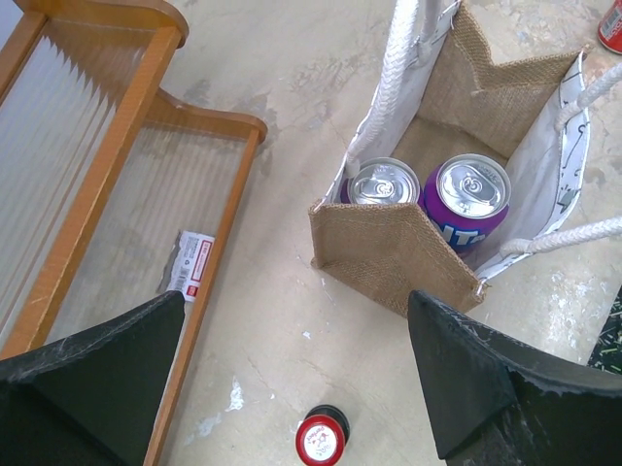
Does this frame include the paper tag?
yes
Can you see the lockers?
no
Is the bag at pixel column 389, row 252 more remote from the camera than pixel column 68, row 324?
no
Depth of the red cap from the viewer, in meters?
The camera depth at the red cap is 0.267m.
